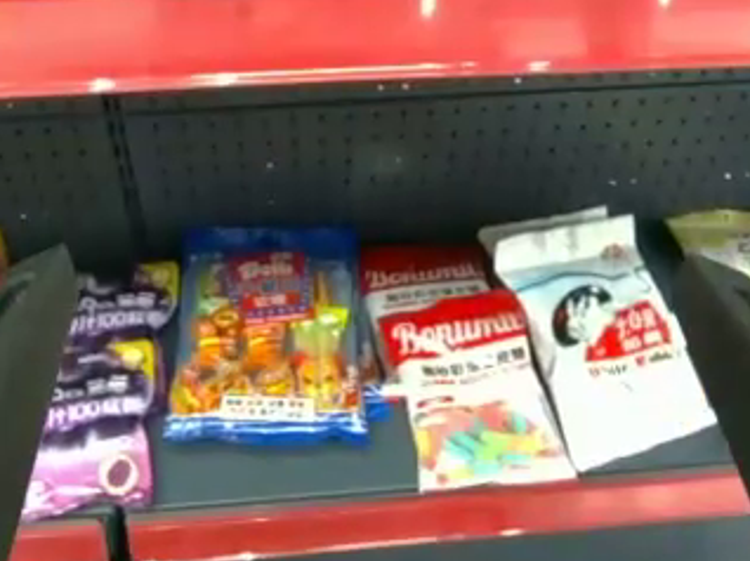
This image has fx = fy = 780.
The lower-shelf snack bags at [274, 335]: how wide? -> approx. 15.5 centimetres
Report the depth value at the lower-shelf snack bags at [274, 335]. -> approx. 67.4 centimetres
